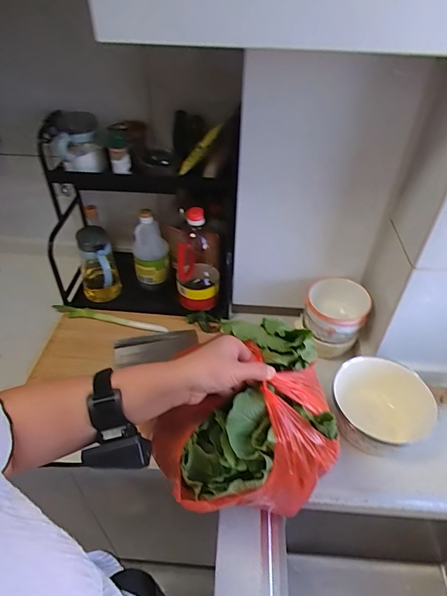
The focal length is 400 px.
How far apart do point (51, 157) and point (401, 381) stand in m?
0.876

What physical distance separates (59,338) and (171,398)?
1.709 ft

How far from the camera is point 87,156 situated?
787 mm

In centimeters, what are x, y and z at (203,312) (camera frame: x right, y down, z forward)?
(-4.7, 3.4, 93.0)

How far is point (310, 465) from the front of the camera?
1.600ft

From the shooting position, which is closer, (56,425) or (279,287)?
(56,425)

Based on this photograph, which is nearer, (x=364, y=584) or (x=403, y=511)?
(x=403, y=511)

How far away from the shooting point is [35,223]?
105.0 cm

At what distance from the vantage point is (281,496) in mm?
512

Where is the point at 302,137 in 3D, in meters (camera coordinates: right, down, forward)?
(0.145, -0.296, 0.731)

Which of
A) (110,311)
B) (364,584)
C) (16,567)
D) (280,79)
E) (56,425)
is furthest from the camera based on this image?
(110,311)

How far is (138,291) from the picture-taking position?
3.245 feet

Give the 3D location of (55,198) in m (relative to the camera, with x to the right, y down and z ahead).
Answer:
(-0.399, -0.236, 0.938)

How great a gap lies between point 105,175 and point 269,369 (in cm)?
55.6

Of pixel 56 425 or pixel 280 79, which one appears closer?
pixel 56 425

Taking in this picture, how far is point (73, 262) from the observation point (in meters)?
1.091

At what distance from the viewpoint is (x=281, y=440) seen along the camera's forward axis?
45.6cm

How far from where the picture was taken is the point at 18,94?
1.061m

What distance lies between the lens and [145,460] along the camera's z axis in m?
0.422

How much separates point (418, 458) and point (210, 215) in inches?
26.04

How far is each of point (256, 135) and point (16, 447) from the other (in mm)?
596

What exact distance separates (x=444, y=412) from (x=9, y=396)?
0.768 m

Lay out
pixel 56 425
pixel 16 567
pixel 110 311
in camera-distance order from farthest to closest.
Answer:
1. pixel 110 311
2. pixel 56 425
3. pixel 16 567
